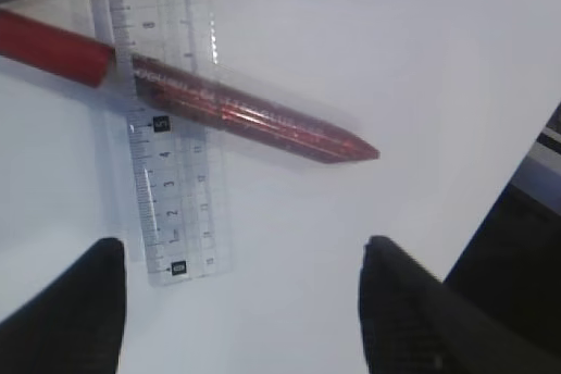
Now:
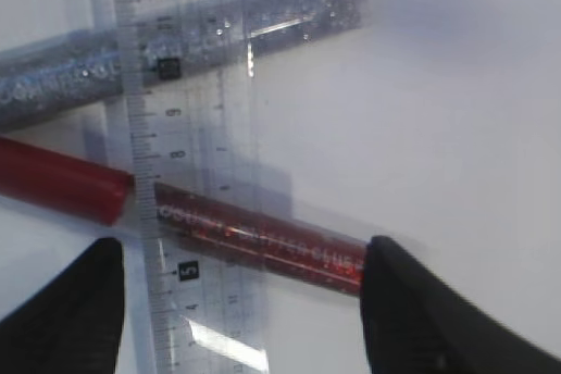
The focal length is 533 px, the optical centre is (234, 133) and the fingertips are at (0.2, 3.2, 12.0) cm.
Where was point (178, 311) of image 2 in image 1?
[154, 157]
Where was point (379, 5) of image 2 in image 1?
out of view
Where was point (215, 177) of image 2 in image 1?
[180, 46]
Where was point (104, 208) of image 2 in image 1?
[91, 72]
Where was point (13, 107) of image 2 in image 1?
out of view
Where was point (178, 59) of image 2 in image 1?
out of view
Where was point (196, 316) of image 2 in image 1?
[168, 162]
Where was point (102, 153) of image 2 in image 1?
[87, 29]
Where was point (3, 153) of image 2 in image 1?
[9, 22]
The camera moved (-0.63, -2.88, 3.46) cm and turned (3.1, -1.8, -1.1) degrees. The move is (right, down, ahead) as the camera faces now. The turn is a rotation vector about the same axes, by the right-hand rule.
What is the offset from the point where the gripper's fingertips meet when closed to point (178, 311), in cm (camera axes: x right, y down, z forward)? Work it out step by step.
In image 1: (154, 157)
Lens distortion: small
Corrected for the turn = (154, 157) rotated by (-3.1, 1.8, 1.1) degrees = (170, 184)
Shift in y = 184 - 311 = -127 px
Pixels from centre = 184 - 133 = 51 px
Depth = (focal length * move down - pixels from centre * move ahead) / shift = (533 * (-2.88) - 51 * 3.46) / (-127) = (-1535.04 - 176.46) / (-127) = -1711.5 / (-127) = 13.5 cm
Right of the camera = (x - centre x) * depth / focal length = (178 - 234) * 13.5 / 533 = -1.4 cm
Down from the camera = (y - centre y) * depth / focal length = (311 - 133) * 13.5 / 533 = 4.5 cm
Offset = (right, down, depth) - fingertips = (-1.4, 4.5, 13.5) - (0.2, 3.2, 12.0) = (-1.6, 1.3, 1.5) cm
Would the fingertips close on that exact spot? maybe
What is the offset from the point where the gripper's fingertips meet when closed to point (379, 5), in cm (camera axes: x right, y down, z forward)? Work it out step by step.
In image 1: out of view, so can't triangulate
Depth by eye: about 14.1 cm
Right of the camera = (x - centre x) * depth / focal length = (379 - 234) * 14.1 / 533 = 3.8 cm
Down from the camera = (y - centre y) * depth / focal length = (5 - 133) * 14.1 / 533 = -3.4 cm
Offset = (right, down, depth) - fingertips = (3.8, -3.4, 14.1) - (0.2, 3.2, 12.0) = (3.6, -6.6, 2.1) cm
Would the fingertips close on that exact spot? no
